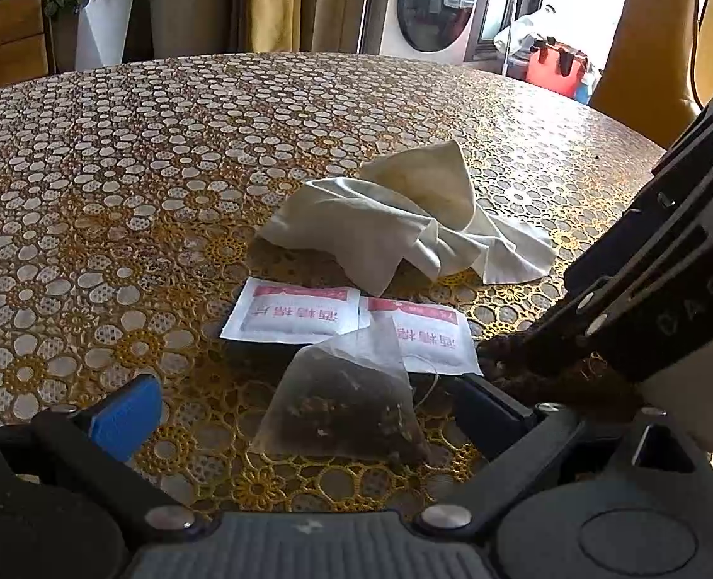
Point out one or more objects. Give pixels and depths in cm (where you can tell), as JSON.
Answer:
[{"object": "crumpled white cloth", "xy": [409, 223], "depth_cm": 19.6}, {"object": "gold floral lace cover", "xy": [62, 198]}, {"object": "mesh tea bag", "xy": [346, 407]}]

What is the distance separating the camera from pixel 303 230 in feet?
0.692

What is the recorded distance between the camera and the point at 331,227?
206 mm

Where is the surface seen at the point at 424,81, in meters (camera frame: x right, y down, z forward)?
(0.072, -0.205, 0.434)

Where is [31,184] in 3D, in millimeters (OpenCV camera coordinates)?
(-188, -60, 222)

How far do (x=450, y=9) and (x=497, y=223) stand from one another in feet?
5.887

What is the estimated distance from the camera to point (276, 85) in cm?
36.8

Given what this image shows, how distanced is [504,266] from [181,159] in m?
0.192

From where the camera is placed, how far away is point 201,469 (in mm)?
134

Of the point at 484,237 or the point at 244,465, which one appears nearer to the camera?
the point at 244,465

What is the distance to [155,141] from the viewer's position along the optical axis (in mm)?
273

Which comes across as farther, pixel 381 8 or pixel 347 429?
pixel 381 8

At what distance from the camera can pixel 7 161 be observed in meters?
0.235

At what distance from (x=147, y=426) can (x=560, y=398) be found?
15.1cm

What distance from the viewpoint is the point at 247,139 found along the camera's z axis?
0.950 feet

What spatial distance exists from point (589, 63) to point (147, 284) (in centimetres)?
240.5

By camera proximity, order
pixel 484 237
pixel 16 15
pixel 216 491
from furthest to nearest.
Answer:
pixel 16 15
pixel 484 237
pixel 216 491

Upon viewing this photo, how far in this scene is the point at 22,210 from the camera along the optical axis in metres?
0.205
